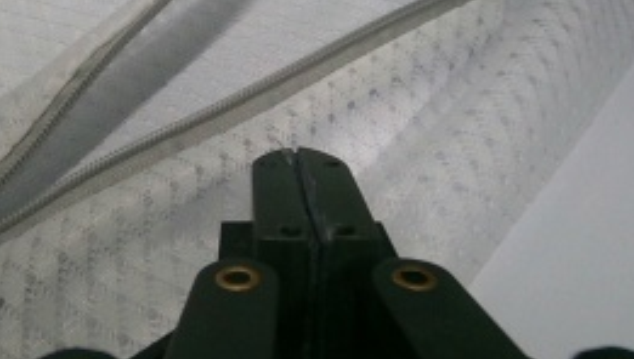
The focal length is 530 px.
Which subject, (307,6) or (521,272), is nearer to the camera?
(521,272)

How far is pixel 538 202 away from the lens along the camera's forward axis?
12.2 cm

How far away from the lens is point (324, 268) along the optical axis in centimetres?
7.7

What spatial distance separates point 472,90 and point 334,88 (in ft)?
0.097

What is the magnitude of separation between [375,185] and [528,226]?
0.124 ft

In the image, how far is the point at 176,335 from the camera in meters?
0.061

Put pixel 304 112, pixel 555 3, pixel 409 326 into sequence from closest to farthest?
pixel 409 326 → pixel 304 112 → pixel 555 3

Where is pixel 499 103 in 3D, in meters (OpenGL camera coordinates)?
(0.036, 0.016, -0.113)

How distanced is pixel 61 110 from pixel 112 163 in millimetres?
19

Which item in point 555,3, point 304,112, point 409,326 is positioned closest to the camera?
point 409,326

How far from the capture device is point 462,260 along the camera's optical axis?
0.099m

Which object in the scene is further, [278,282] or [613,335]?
[613,335]

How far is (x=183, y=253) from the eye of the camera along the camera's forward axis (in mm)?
91

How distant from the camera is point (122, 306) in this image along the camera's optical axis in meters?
0.084

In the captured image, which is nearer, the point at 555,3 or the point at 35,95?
the point at 35,95

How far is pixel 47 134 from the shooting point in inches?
3.87

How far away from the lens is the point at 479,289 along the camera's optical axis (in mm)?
104

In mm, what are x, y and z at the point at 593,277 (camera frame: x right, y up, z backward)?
(59, -21, -123)

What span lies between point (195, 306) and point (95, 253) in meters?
0.030

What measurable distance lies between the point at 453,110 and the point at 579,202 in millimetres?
41

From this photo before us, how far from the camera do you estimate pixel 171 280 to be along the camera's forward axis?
8.8 cm

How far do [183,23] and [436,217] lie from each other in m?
0.078

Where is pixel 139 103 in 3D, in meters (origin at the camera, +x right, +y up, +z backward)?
(-0.039, 0.017, -0.111)
